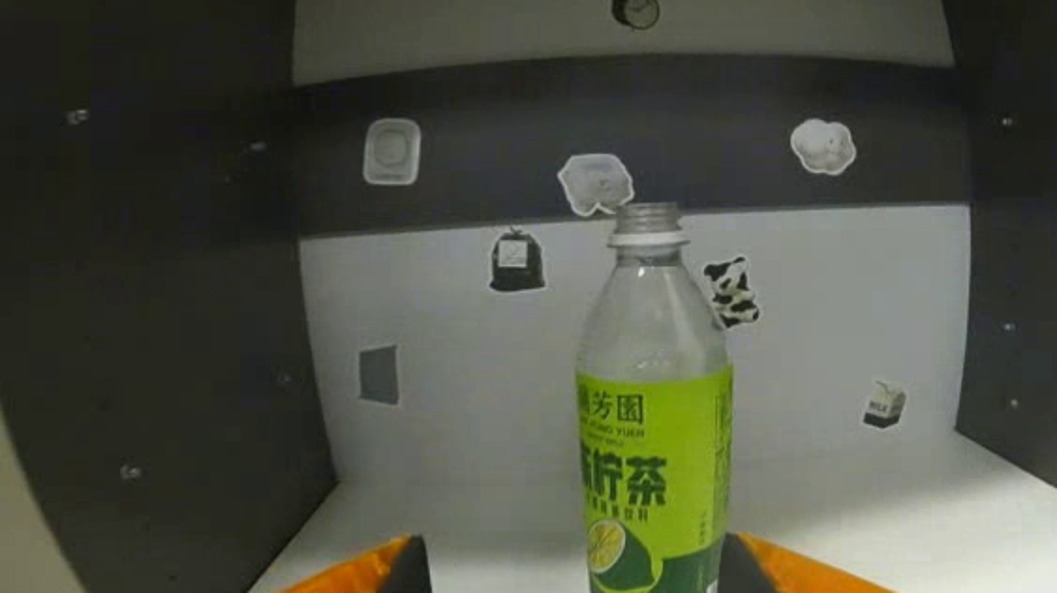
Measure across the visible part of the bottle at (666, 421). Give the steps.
Physical span ≈ 5.7 cm
Edges: (579, 421), (731, 421)
Span in pixels = 731 − 579 = 152 px
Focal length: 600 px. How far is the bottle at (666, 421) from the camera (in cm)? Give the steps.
Distance from the camera = focal length × physical span ÷ span in pixels = 600 × 5.7 ÷ 152 = 22.5 cm
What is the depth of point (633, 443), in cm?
20.7
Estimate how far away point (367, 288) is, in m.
0.386
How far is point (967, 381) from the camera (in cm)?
39.6
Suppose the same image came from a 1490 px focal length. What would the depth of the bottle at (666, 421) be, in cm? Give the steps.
Distance from the camera = focal length × physical span ÷ span in pixels = 1490 × 5.7 ÷ 152 = 55.9 cm
